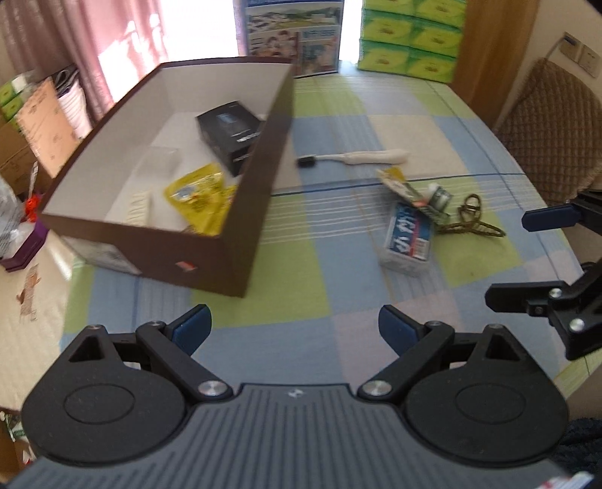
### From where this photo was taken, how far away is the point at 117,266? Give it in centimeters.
28.9 cm or so.

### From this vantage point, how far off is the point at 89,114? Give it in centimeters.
Roughly 119.5 cm from the viewpoint.

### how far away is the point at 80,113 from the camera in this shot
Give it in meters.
Estimated at 1.029 m.

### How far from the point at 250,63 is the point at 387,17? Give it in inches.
Somewhere around 14.8 in.

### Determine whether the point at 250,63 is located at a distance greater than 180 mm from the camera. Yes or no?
yes

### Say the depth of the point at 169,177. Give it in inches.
15.4 in from the camera.

